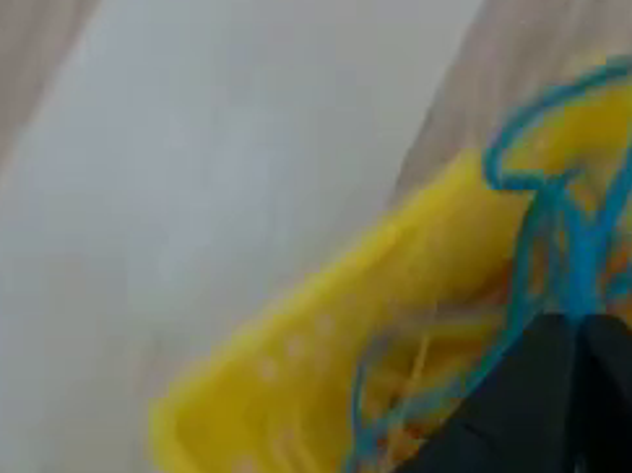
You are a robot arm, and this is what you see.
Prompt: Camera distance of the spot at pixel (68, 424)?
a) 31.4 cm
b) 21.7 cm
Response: b)

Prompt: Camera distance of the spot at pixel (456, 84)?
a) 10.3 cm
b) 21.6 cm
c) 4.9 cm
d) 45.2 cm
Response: b)

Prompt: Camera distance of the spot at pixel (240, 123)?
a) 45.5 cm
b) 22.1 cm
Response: b)

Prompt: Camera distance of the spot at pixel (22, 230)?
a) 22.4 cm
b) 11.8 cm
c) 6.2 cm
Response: a)

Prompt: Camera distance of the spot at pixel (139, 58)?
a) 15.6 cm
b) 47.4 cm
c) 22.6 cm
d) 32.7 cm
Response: c)

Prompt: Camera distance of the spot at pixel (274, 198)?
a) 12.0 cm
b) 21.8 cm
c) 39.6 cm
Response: b)

